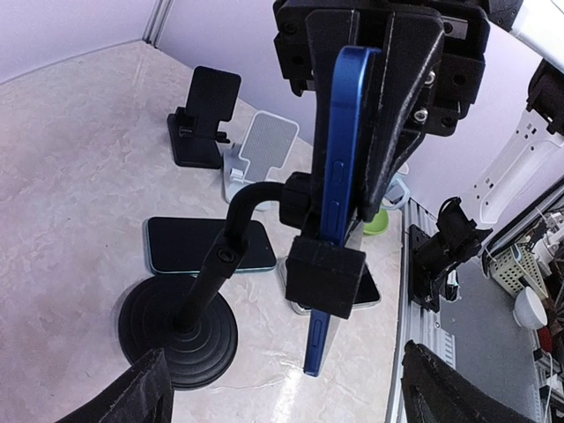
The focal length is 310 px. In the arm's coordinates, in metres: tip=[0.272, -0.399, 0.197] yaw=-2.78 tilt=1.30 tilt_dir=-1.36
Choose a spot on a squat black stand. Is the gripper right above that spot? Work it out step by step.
Squat black stand: pixel (179, 315)
Spot straight below the gripper: (181, 419)
Offset right in the picture ≈ -0.020 m
Offset up in the picture ≈ 0.080 m
Picture right, in the arm's axes = (cos(yaw), sin(yaw)) = (cos(-2.78), sin(-2.78)) = (-0.935, -0.354)
Picture up, in the arm's axes = (-sin(yaw), cos(yaw)) = (0.354, -0.935)
Move = offset right × picture right + offset up × picture up = -0.020 × (-0.935, -0.354) + 0.080 × (0.354, -0.935) = (0.047, -0.068) m
Target = tip + move = (0.272, -0.399) + (0.047, -0.068) = (0.319, -0.467) m
Distance to move = √(0.047² + (-0.068)²) = 0.083 m
Lined up (within 0.02 m)? 0.083 ≥ 0.02, so no
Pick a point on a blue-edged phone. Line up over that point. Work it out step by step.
Blue-edged phone: pixel (349, 74)
Spot straight below the gripper: (181, 419)
Offset right in the picture ≈ -0.020 m, ignoring height (the point only appears right of the landing spot because of the viewpoint)
Offset up in the picture ≈ 0.042 m
Picture right, in the arm's axes = (cos(yaw), sin(yaw)) = (cos(-2.78), sin(-2.78)) = (-0.935, -0.354)
Picture up, in the arm's axes = (-sin(yaw), cos(yaw)) = (0.354, -0.935)
Move = offset right × picture right + offset up × picture up = -0.020 × (-0.935, -0.354) + 0.042 × (0.354, -0.935) = (0.034, -0.032) m
Target = tip + move = (0.272, -0.399) + (0.034, -0.032) = (0.306, -0.431) m
Distance to move = √(0.034² + (-0.032)²) = 0.047 m
Lined up already (within 0.02 m)? 0.047 ≥ 0.02, so no
